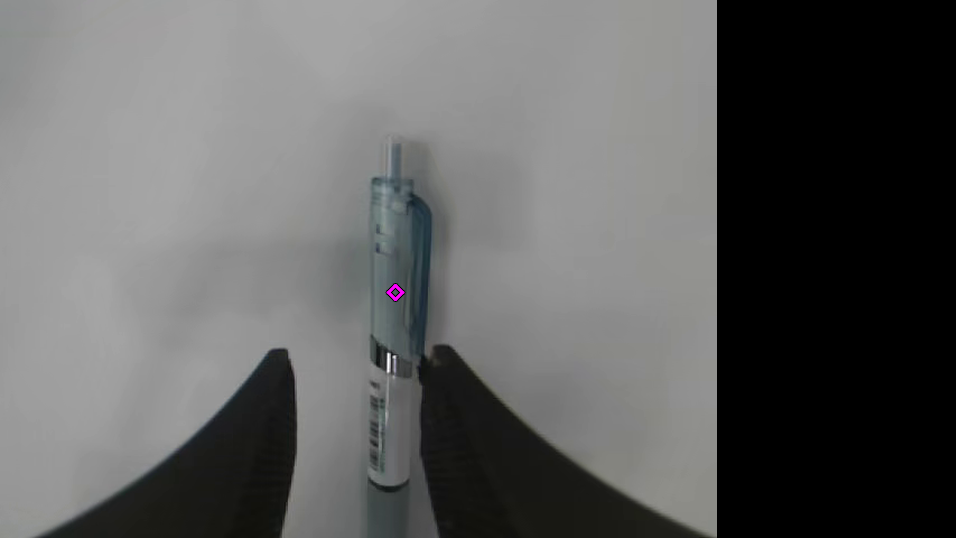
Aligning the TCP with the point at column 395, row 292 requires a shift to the right.
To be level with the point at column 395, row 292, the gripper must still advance 2.4 cm.
